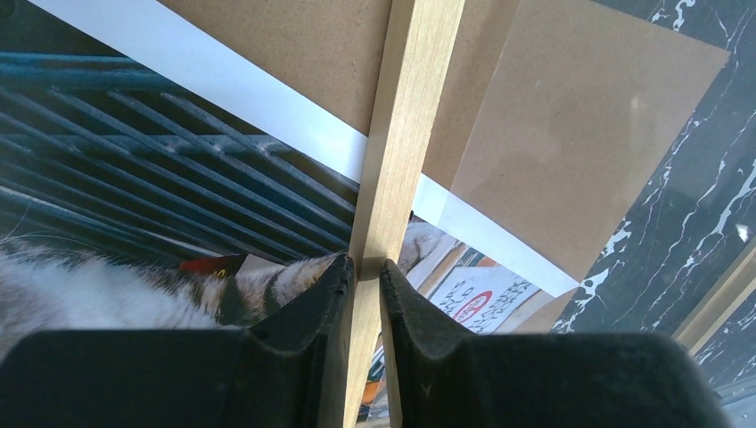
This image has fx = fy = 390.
With 5.3 cm more along my pointing direction, would I still be short of the wood strip located at (423,20)? (yes/no)

No

Depth of the grey-and-white cat from the viewer? Tell me briefly.

Roughly 12.8 cm from the viewpoint.

In the photo, does the grey-and-white cat appear to the left of the hand? (yes/no)

Yes

left shift needed to align gripper with the wood strip located at (423,20)? (yes/no)

No

